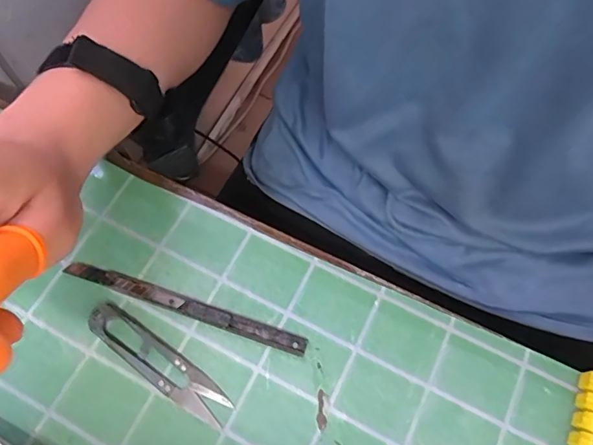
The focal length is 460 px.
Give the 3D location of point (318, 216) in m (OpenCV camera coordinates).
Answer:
(0.019, -0.006, 0.417)

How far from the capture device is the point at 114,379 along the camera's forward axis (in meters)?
0.28

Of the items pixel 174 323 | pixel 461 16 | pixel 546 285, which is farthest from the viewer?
pixel 546 285

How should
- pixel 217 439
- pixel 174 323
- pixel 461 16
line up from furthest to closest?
pixel 174 323 → pixel 217 439 → pixel 461 16

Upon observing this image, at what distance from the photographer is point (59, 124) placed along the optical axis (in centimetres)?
25.2

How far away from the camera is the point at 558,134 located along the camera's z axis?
280mm

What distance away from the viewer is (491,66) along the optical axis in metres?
0.26

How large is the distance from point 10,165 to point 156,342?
0.462 ft

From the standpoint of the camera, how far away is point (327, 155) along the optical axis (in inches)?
16.49

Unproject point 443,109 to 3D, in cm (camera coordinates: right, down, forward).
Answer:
(9.5, -7.4, 30.2)

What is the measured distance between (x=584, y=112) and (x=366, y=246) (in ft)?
0.65

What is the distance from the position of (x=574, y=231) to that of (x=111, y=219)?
1.164 feet

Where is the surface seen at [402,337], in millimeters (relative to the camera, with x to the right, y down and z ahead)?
(66, 72, 288)

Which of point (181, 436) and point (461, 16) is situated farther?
point (181, 436)

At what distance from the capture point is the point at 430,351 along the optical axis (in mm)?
286

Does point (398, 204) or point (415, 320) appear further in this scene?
point (398, 204)

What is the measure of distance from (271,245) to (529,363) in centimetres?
17.7

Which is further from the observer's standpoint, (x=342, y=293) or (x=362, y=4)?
(x=342, y=293)

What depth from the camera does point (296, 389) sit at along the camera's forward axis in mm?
277

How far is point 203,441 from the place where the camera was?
26.5cm

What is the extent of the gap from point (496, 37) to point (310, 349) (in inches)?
8.05

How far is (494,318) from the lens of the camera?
1.288 feet

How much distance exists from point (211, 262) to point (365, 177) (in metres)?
0.16
